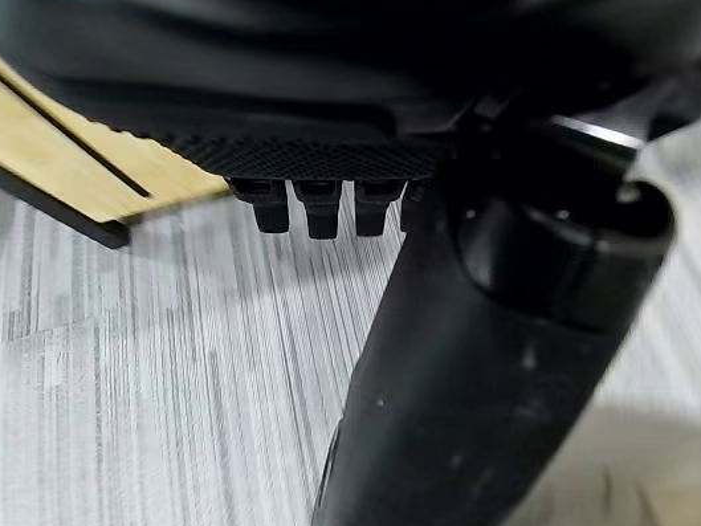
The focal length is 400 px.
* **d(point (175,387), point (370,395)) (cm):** 67.8
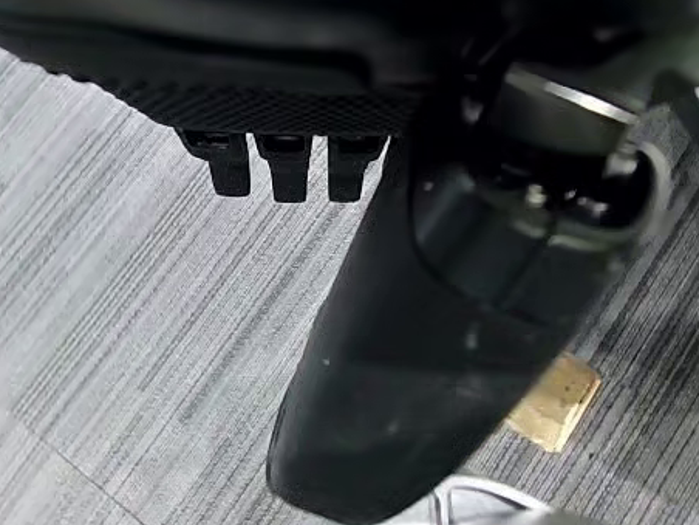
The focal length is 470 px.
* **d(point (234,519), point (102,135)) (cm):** 56.8
